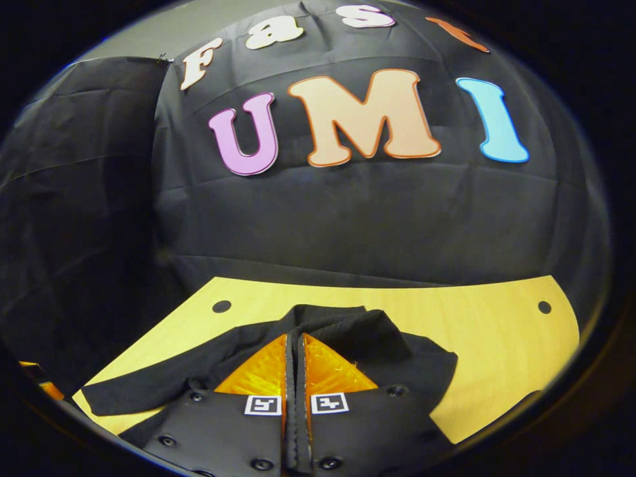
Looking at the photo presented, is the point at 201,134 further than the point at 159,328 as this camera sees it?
Yes

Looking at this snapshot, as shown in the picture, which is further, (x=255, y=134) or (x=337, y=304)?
(x=255, y=134)

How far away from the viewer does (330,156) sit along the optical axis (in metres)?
0.544

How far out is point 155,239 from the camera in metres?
0.768

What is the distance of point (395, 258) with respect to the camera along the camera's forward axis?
576 millimetres

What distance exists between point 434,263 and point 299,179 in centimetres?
45.4

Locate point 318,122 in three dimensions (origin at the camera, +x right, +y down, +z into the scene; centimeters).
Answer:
(1.2, -35.3, 51.3)

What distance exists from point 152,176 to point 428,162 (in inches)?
41.45

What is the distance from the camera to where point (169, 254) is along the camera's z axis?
32.85 inches

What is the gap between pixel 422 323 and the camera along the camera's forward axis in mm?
355

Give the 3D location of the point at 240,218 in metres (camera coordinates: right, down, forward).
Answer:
(-0.256, -0.082, 0.701)

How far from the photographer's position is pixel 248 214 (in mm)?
688

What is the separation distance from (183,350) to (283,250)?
18.13 inches

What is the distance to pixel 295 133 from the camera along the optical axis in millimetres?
546

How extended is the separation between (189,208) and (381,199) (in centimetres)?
68.6

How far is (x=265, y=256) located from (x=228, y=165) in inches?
14.71

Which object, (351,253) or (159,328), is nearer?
(159,328)

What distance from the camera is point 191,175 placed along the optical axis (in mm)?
692

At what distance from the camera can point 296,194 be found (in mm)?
615

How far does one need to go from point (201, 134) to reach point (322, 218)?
559mm

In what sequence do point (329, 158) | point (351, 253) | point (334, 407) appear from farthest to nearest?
1. point (351, 253)
2. point (329, 158)
3. point (334, 407)

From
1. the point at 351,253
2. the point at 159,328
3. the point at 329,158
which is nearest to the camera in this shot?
the point at 159,328

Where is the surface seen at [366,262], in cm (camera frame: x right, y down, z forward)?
(14.1, 7.5, 61.1)
